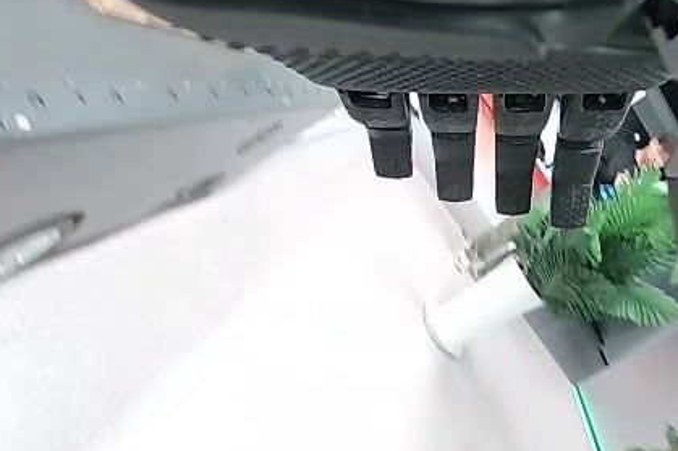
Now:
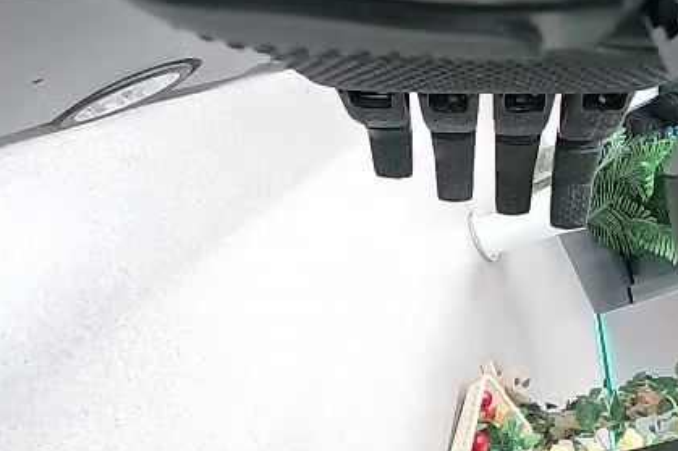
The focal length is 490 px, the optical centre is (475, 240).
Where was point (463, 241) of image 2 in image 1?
[424, 341]
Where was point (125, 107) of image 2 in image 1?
[4, 271]
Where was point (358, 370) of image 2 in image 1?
out of view
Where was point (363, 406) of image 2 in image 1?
out of view
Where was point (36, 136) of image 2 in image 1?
out of view
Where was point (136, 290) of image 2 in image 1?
out of view
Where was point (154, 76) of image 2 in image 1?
[31, 234]
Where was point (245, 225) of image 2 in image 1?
[162, 378]
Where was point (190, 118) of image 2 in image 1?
[89, 269]
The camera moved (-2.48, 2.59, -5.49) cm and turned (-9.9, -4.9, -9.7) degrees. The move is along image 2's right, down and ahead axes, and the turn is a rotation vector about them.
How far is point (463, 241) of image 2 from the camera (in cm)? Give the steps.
Same point in image 1: (424, 341)
Lens distortion: small
Without the rotation = (424, 341) rotated by (9.9, 4.9, 9.7) degrees = (458, 249)
Parallax in y = 249 - 241 = 8 px, too small to triangulate
Depth: about 185.3 cm
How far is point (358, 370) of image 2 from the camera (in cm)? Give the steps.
Same point in image 1: out of view, so can't triangulate
Depth: about 104.8 cm
